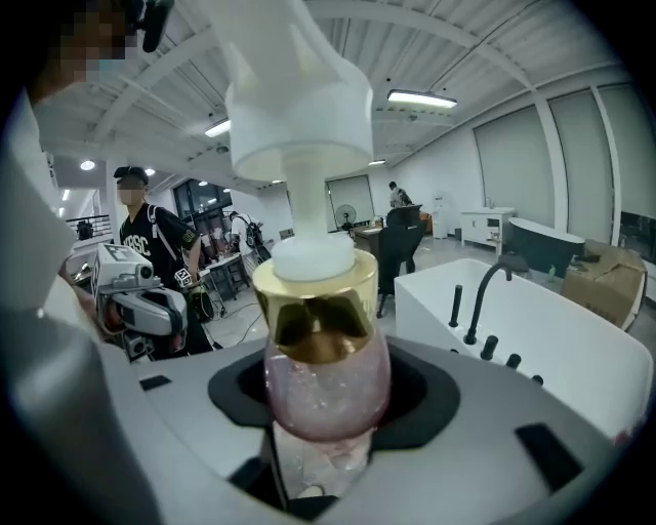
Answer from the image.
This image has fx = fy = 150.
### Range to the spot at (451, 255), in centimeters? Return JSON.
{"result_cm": 252.8}

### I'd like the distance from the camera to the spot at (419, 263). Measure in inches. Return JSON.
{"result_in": 105.2}

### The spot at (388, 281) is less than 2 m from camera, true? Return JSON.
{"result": true}

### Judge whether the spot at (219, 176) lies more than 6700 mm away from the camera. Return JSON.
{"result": false}

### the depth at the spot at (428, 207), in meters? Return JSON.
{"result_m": 4.137}

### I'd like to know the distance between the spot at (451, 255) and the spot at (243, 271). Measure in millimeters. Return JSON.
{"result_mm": 4578}

